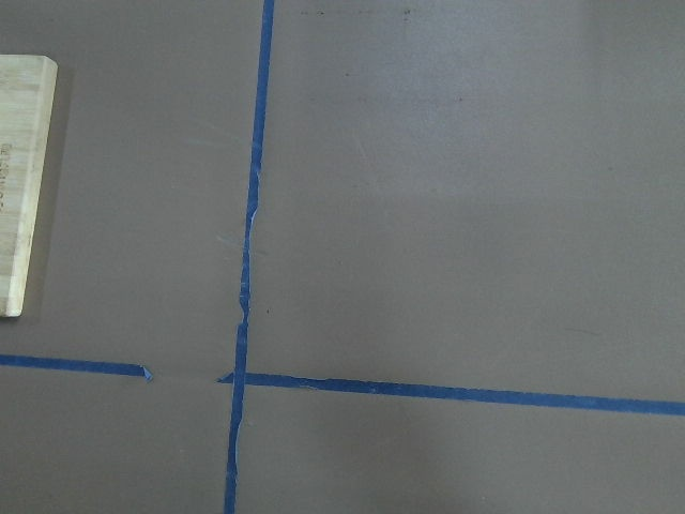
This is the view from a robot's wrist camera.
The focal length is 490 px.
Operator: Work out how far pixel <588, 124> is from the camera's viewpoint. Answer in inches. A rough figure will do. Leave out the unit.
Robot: 16
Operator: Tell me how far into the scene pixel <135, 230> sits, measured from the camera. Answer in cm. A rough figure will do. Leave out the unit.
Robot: 44
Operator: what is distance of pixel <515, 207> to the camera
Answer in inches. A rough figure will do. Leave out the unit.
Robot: 16
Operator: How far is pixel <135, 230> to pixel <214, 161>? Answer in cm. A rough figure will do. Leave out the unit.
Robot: 9
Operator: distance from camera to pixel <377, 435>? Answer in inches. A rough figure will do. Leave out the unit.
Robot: 16
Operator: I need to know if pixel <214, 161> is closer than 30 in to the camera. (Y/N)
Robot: Y
